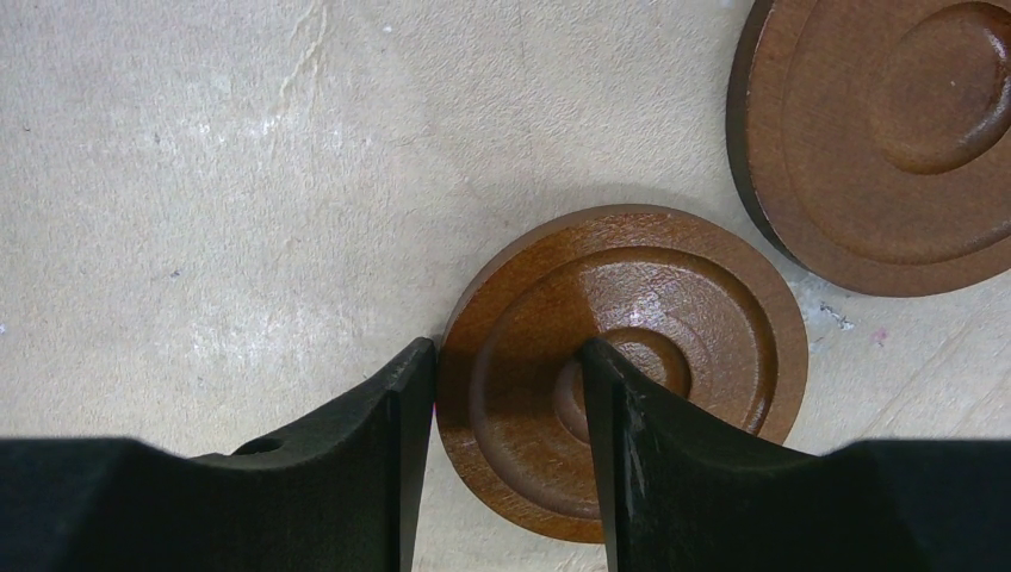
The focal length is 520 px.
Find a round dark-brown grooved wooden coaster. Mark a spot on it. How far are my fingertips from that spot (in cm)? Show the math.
Where the fingertips would meet: pixel (509, 347), depth ≈ 15.0 cm
Round dark-brown grooved wooden coaster: pixel (633, 274), depth ≈ 13.8 cm
Ahead = object depth − fingertip depth = 13.8 − 15.0 = -1.2 cm
Right of the fingertips ≈ 3.3 cm
Down from the fingertips ≈ -2.0 cm
Straight-line distance = √(ahead² + right² + down²) = √((-1.2)² + 3.3² + (-2.0)²) = 4.0 cm
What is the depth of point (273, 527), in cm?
5.4
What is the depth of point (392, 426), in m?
0.095
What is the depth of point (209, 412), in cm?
15.8
